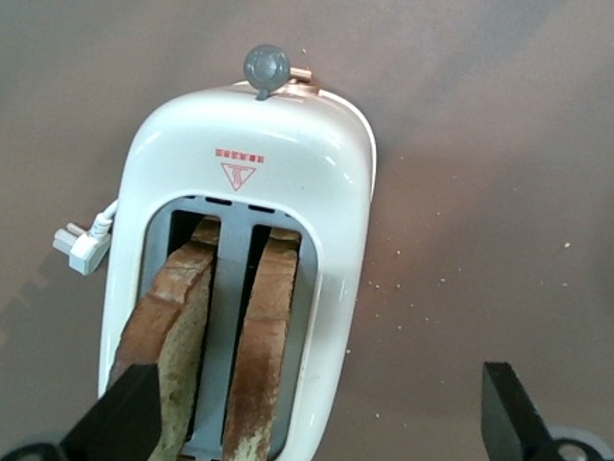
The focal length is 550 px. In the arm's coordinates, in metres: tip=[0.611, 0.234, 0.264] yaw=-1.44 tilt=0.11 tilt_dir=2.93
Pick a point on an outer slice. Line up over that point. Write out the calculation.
Outer slice: pixel (173, 337)
Where the gripper would land: (346, 247)
Offset right in the picture ≈ -0.072 m
Offset up in the picture ≈ -0.023 m
Picture right, in the arm's axes = (cos(yaw), sin(yaw)) = (cos(-1.44), sin(-1.44)) = (0.130, -0.991)
Picture up, in the arm's axes = (-sin(yaw), cos(yaw)) = (0.991, 0.130)
Move = offset right * picture right + offset up * picture up = -0.072 * (0.130, -0.991) + (-0.023) * (0.991, 0.130) = (-0.032, 0.068) m
Goal = tip + move = (0.611, 0.234) + (-0.032, 0.068) = (0.579, 0.302) m
Length of the move = sqrt((-0.032)^2 + 0.068^2) = 0.075 m
Lined up before moving (within 0.02 m)? 0.075 >= 0.02, so no
